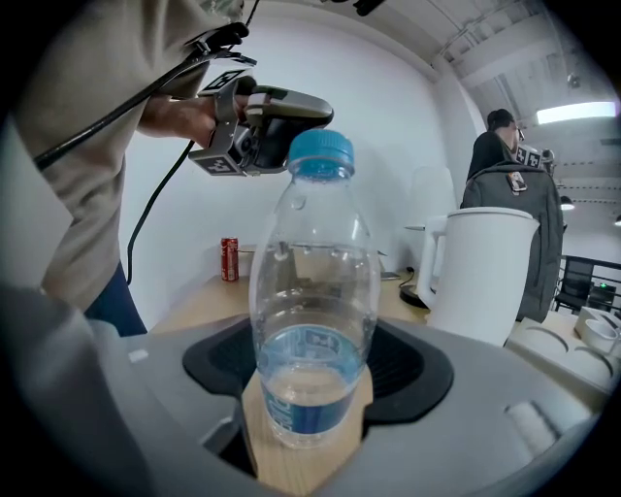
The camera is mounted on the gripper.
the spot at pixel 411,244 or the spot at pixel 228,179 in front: The spot at pixel 228,179.
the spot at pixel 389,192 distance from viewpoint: 26 inches.
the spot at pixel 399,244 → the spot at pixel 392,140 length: 22 inches.
